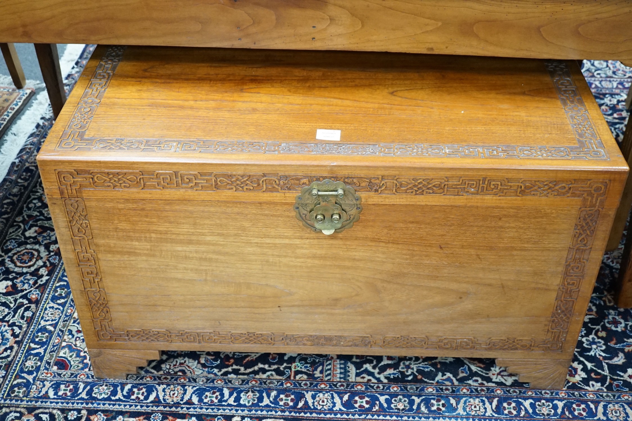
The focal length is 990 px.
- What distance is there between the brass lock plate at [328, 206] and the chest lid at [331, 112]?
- 18.4 cm
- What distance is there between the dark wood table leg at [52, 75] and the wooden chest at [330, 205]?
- 92.9 cm
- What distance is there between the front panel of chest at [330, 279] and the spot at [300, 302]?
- 8.3 cm
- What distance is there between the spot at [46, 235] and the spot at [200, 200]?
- 74.4 cm
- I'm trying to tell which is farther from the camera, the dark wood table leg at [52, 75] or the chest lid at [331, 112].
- The dark wood table leg
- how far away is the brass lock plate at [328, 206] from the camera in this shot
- 172.9 cm
